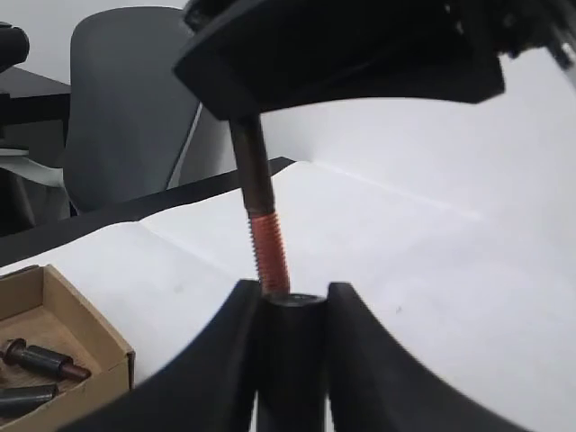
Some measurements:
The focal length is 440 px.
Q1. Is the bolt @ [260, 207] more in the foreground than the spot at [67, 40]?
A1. yes

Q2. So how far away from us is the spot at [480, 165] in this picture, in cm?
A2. 68.5

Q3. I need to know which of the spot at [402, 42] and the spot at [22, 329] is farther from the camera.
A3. spot at [22, 329]

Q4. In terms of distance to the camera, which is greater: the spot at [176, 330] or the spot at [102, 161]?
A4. spot at [102, 161]

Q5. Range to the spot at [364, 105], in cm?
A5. 78.0

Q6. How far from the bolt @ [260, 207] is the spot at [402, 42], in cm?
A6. 5.6

